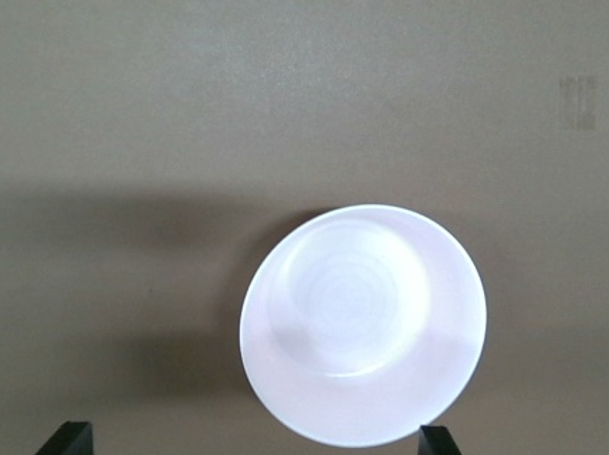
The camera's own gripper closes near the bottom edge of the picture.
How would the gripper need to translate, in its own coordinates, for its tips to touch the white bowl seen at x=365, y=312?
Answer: Right 0.050 m, up 0.004 m and forward 0.138 m.
